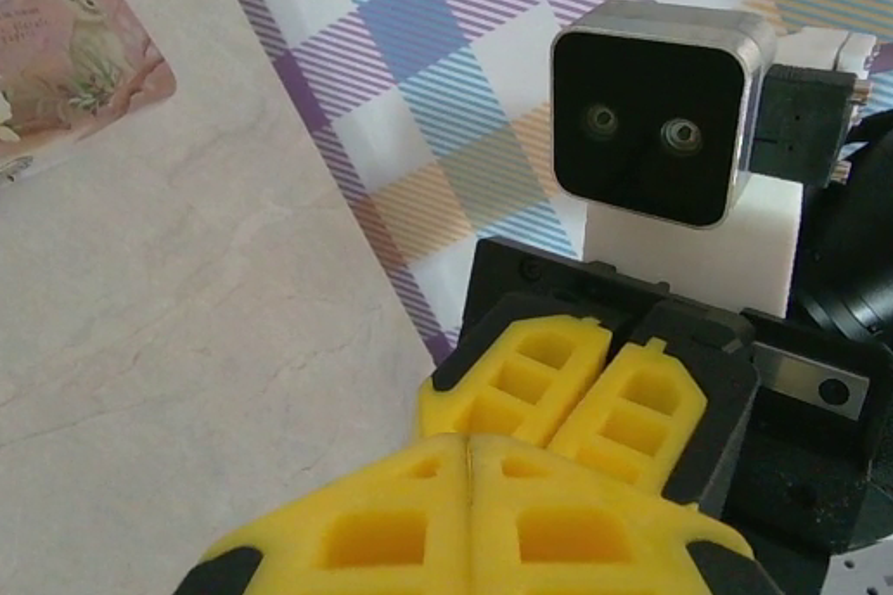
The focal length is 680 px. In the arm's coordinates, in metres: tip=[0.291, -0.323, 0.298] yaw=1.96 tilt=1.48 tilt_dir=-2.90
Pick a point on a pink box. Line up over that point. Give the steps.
Pink box: pixel (14, 23)
Going straight down, the gripper lands: below the picture
Offset right in the picture ≈ -0.087 m
Offset up in the picture ≈ 0.239 m
Picture right, in the arm's axes = (cos(yaw), sin(yaw)) = (cos(1.96), sin(1.96)) = (-0.379, 0.925)
Picture up, in the arm's axes = (-sin(yaw), cos(yaw)) = (-0.925, -0.379)
Move = offset right * picture right + offset up * picture up = -0.087 * (-0.379, 0.925) + 0.239 * (-0.925, -0.379) = (-0.188, -0.171) m
Target = tip + move = (0.291, -0.323) + (-0.188, -0.171) = (0.103, -0.494) m
Distance to move = sqrt((-0.188)^2 + (-0.171)^2) = 0.254 m
Lined up before moving (within 0.02 m)? 0.254 >= 0.02, so no
